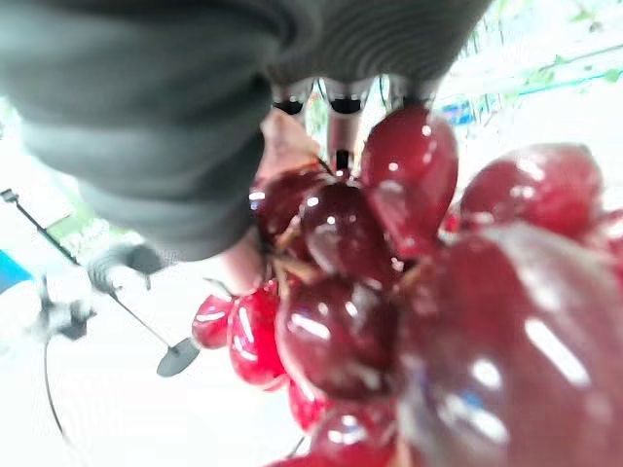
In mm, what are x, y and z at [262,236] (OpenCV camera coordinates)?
(-11, -4, 94)

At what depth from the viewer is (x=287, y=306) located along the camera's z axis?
0.08 metres

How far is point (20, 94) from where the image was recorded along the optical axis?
42 millimetres

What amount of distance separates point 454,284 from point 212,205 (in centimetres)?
5.5

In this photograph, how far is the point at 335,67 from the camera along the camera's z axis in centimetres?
7.3

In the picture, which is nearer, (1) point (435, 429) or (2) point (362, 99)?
(1) point (435, 429)

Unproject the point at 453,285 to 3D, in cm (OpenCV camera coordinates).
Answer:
(3.4, 0.8, 6.8)

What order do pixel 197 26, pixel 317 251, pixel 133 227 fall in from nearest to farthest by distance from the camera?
pixel 197 26 < pixel 133 227 < pixel 317 251

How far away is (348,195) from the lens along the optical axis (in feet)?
0.28

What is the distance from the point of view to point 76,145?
4.8 centimetres

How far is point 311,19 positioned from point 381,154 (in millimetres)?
38

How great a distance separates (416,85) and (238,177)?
5.6 centimetres

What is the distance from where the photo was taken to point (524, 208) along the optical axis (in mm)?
76

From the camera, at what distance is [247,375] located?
0.367 feet

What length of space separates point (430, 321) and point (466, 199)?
0.122 ft

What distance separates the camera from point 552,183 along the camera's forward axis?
2.92 inches

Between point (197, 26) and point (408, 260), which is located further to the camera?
point (408, 260)
